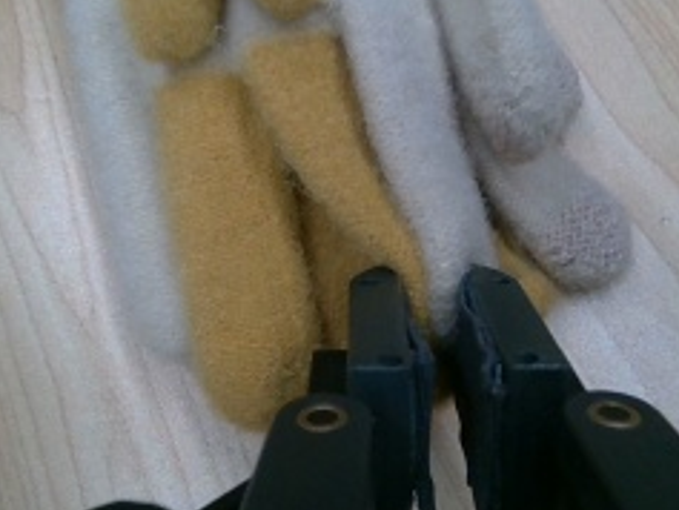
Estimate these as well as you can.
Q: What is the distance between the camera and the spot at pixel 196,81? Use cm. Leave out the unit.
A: 13.3
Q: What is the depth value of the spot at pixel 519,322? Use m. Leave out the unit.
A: 0.081
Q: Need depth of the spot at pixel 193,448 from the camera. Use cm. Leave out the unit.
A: 12.0
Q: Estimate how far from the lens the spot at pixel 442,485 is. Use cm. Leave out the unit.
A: 10.8
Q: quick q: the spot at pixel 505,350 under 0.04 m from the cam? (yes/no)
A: No.
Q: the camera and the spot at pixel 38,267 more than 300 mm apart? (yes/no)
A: No.
